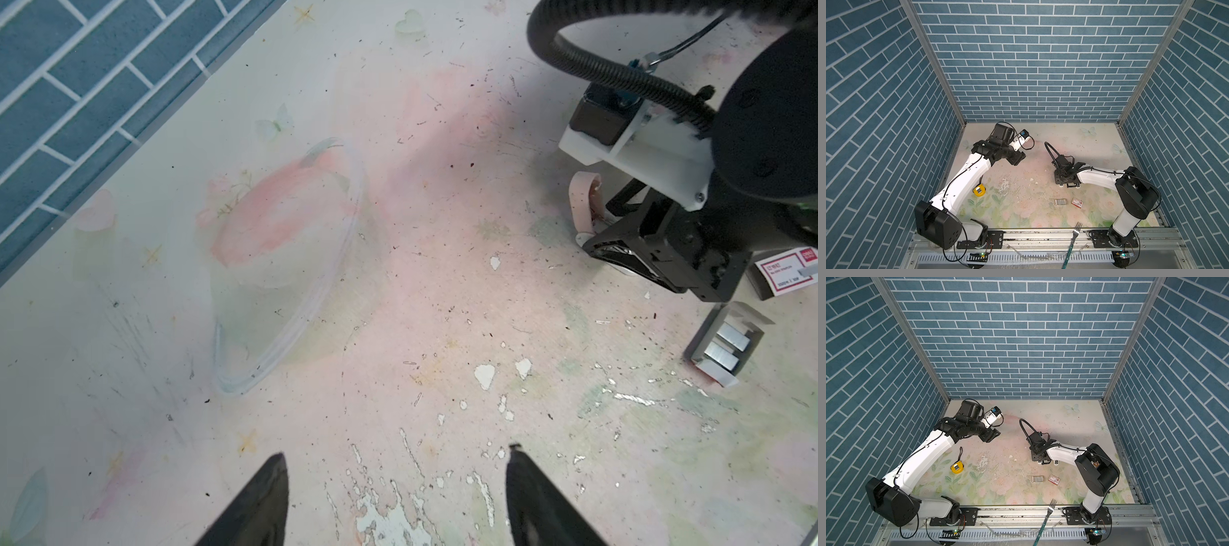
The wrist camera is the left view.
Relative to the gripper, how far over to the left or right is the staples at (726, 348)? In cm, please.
28.8 centimeters to the right
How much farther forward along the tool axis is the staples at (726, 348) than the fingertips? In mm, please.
167 millimeters
